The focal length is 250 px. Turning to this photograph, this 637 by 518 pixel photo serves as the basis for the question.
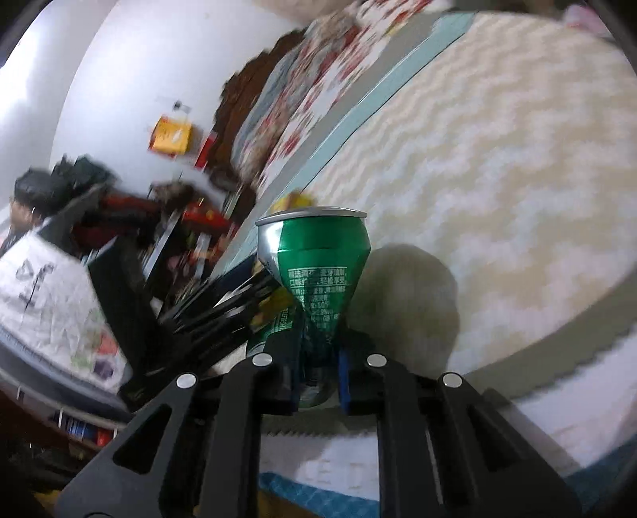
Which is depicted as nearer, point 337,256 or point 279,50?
point 337,256

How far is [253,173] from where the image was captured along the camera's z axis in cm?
143.6

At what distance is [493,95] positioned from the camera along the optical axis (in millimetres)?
108

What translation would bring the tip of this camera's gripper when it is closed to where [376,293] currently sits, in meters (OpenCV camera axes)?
(0.035, -0.014, 0.019)

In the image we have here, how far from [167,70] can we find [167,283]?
2082 millimetres

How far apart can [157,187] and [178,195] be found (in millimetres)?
278

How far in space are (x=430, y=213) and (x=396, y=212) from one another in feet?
0.10

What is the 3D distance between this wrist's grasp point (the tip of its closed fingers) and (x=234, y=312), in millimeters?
56

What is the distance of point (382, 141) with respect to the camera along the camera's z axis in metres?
0.21

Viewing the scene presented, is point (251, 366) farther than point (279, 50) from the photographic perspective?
No

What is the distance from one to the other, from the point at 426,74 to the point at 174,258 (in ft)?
6.96

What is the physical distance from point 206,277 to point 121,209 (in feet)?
3.36

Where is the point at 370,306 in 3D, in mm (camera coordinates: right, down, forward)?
(32, 31, 148)

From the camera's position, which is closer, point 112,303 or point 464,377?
point 464,377

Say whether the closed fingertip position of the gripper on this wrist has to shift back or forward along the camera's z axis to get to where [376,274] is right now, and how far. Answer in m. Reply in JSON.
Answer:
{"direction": "forward", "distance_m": 0.024}

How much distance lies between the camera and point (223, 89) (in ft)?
6.09

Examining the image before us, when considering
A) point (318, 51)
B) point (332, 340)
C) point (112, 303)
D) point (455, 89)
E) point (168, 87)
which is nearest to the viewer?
point (332, 340)

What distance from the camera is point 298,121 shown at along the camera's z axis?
1106 mm

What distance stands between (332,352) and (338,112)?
40.8cm

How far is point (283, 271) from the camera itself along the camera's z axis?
95 millimetres

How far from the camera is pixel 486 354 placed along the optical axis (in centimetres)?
7.7

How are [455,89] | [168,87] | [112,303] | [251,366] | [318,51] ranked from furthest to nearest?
[168,87]
[318,51]
[455,89]
[112,303]
[251,366]

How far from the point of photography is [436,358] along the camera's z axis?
0.316 ft

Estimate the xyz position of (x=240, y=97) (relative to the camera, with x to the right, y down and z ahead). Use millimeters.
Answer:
(-749, -1519, 1910)

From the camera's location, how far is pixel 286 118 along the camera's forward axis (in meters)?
1.31

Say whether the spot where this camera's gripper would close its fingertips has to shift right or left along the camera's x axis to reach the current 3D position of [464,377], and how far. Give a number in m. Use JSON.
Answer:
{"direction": "right", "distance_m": 0.060}

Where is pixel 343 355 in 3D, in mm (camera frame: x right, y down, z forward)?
(9, 34, 80)
